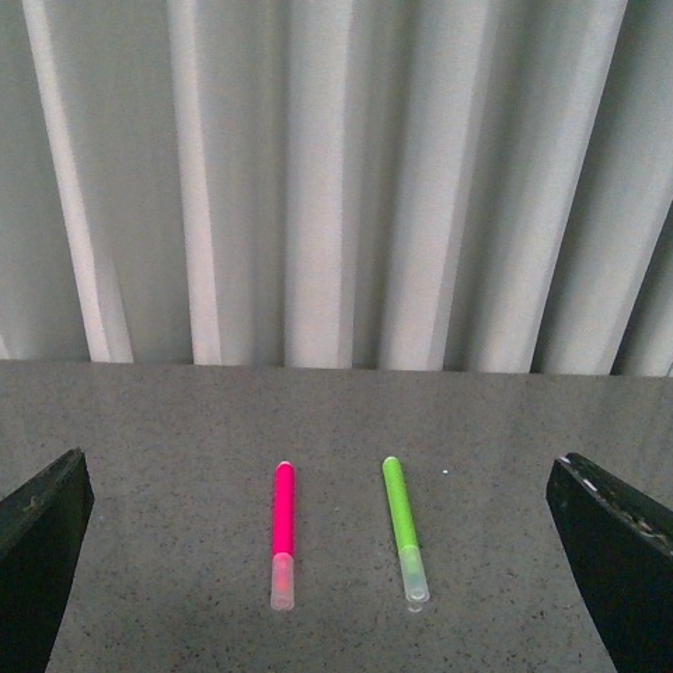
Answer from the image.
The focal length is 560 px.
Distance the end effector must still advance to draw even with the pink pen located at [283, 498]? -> 24.7 centimeters
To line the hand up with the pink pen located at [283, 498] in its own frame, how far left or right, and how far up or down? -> right 0.6 centimeters, then down 26.0 centimeters
